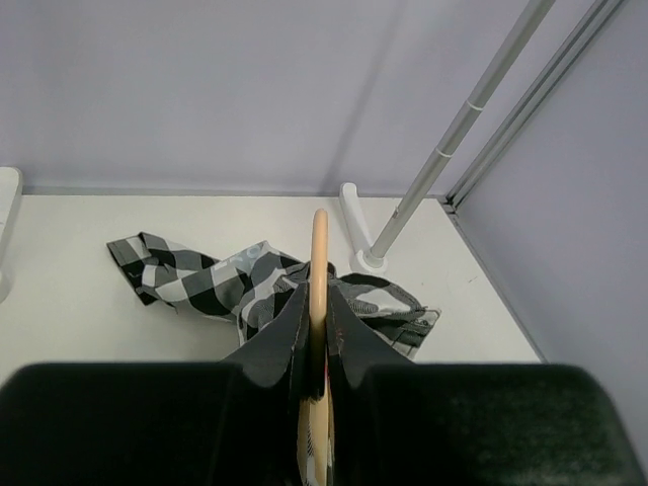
shirt in frame - Yes.
